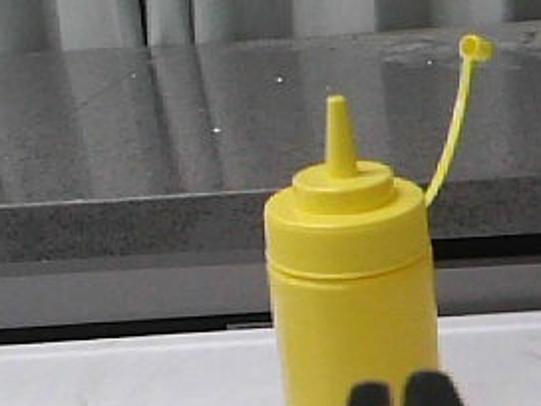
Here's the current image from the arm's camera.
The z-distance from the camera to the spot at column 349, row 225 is 14in.
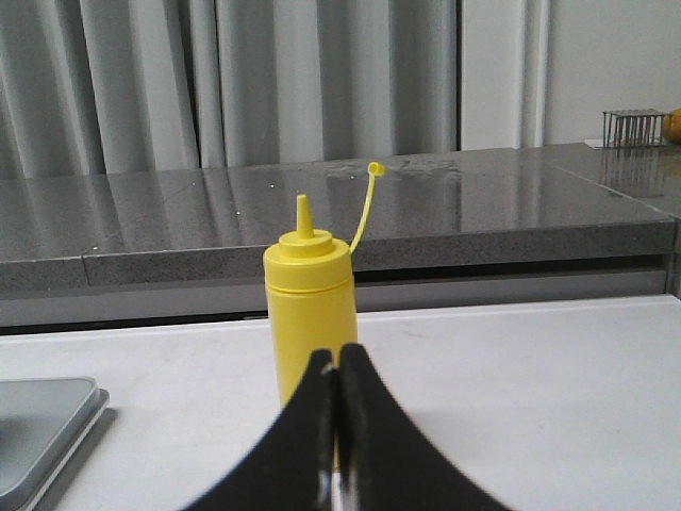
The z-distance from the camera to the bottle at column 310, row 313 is 14in.
